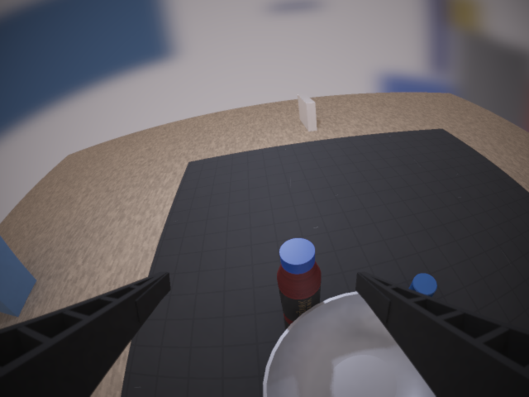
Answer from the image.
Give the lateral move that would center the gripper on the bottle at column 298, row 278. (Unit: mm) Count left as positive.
-30

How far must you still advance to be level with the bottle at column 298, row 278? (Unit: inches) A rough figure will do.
3

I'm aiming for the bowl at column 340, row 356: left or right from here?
right

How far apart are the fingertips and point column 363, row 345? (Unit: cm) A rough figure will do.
18

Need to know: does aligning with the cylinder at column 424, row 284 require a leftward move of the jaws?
No

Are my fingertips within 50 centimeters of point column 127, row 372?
Yes

